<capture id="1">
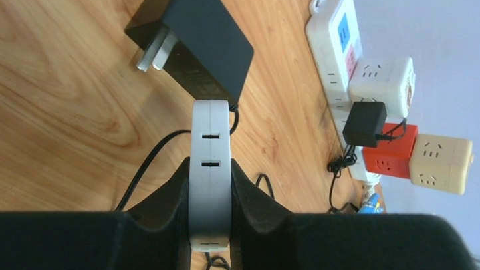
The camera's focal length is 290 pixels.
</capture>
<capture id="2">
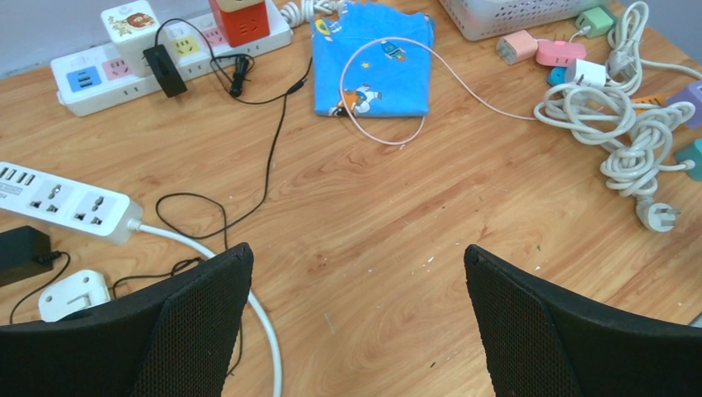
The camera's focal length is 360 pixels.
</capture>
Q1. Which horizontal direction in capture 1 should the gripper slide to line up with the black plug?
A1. right

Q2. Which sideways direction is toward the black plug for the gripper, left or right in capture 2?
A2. left

